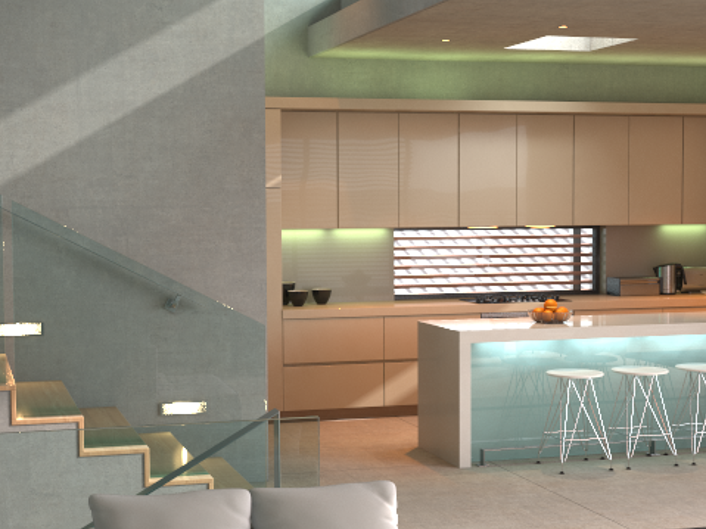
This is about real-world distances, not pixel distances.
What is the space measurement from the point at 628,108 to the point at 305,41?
9.10ft

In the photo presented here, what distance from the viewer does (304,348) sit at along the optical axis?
1031 cm

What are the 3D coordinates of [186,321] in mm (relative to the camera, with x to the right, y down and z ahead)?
(-850, 293, 6623)

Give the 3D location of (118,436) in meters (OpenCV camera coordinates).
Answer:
(-0.80, 0.59, 4.43)

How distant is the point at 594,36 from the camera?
9.62 meters

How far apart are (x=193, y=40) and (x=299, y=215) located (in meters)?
2.81

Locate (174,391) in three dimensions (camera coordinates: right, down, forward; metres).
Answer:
(-0.91, 0.65, 6.62)

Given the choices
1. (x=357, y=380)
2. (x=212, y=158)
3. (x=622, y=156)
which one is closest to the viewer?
(x=212, y=158)

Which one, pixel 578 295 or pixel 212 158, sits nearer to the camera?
pixel 212 158

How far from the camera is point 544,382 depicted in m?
8.87

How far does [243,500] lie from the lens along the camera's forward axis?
3.93 meters

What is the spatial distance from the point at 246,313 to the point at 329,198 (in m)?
2.66

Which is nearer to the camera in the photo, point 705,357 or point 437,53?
point 705,357

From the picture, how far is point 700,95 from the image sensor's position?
11938 millimetres

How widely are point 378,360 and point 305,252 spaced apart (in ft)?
3.72

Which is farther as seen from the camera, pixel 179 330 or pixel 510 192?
pixel 510 192

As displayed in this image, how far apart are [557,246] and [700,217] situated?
1265mm

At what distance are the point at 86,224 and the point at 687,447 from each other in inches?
176

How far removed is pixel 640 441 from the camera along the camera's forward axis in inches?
351

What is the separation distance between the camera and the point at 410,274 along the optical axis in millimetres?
11356

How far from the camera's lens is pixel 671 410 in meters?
9.16

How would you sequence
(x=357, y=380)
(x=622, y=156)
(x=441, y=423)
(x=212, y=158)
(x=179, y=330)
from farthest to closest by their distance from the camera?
(x=622, y=156) → (x=357, y=380) → (x=441, y=423) → (x=212, y=158) → (x=179, y=330)

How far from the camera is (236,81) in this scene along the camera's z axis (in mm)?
7992
